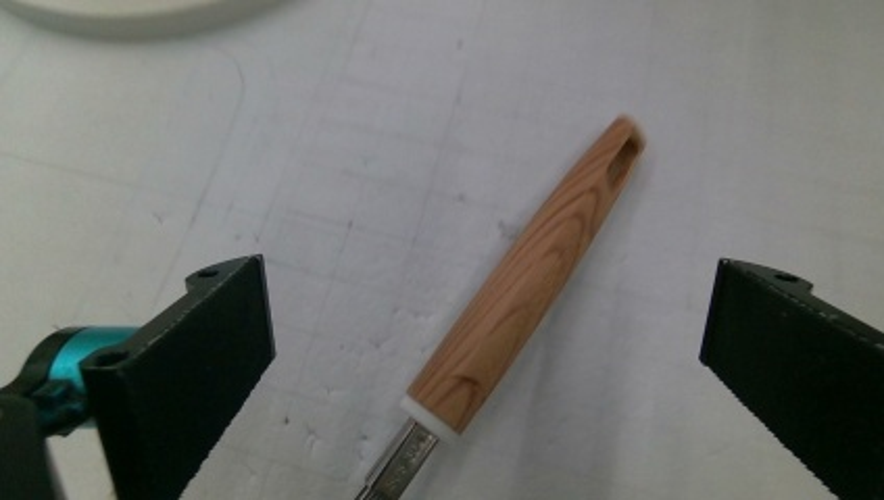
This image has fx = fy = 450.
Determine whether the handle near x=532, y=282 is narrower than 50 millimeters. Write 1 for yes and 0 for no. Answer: 1
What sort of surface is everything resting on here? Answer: A scuffed white or light grey surface
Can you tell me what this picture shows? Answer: A utensil with a brown wood-look handle and a metal shaft lies on a scuffed pale surface between two black gripper jaws, with the edge of a white object at the top left.
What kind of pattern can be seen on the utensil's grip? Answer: It has a wood-grain pattern of darker brown lines.
